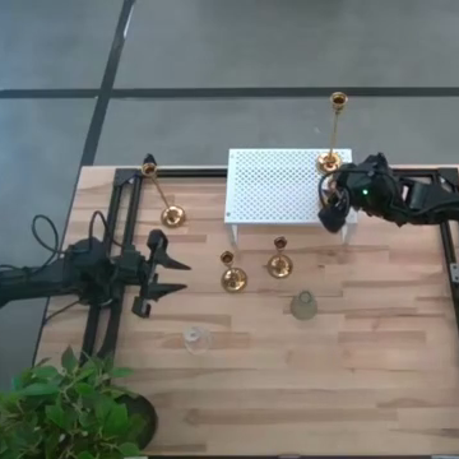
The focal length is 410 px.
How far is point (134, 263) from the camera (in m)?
0.803
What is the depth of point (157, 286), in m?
0.845
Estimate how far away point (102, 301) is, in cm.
94.5
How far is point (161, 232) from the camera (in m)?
0.883
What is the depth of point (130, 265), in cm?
80.0
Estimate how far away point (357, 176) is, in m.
0.769
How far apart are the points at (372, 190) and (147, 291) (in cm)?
49.6
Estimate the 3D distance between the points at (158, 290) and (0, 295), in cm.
37.5
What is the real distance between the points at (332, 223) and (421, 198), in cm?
19.8
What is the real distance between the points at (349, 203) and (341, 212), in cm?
2.9
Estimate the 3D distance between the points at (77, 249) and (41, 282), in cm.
14.4
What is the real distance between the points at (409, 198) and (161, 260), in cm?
52.1
